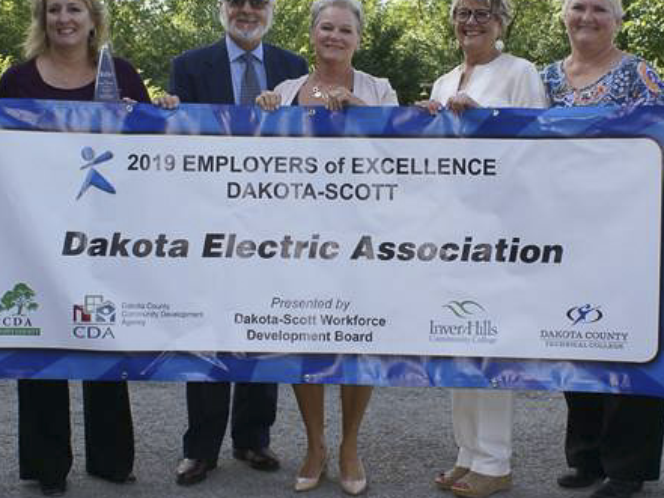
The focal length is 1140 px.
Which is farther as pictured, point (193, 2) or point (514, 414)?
point (193, 2)

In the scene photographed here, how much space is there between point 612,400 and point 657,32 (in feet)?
98.2

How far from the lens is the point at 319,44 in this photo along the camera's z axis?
5.11m

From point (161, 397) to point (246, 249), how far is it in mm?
2522

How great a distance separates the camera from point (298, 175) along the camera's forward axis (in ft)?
16.1

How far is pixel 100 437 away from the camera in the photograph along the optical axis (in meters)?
5.40

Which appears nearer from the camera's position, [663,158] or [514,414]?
[663,158]

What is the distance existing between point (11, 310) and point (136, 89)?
115 cm

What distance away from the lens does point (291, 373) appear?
496cm

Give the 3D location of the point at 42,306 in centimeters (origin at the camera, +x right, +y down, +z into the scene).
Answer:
(-126, 25, 500)

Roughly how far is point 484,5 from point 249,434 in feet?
7.94

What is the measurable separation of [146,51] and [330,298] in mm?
33588

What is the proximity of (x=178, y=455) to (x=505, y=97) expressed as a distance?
2502 millimetres

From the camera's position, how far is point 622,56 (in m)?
5.04

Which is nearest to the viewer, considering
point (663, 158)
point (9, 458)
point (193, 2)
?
point (663, 158)

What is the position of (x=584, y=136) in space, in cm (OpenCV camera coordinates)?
(107, -48, 481)

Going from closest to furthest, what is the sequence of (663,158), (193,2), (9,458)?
1. (663,158)
2. (9,458)
3. (193,2)

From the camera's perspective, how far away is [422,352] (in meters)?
4.93

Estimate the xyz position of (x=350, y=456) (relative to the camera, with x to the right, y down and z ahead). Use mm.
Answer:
(83, 950, 5265)

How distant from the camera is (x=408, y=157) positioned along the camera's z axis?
4887mm

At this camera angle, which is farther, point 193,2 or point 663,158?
point 193,2

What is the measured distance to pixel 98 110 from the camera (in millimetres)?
4929

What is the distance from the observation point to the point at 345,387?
5351 mm
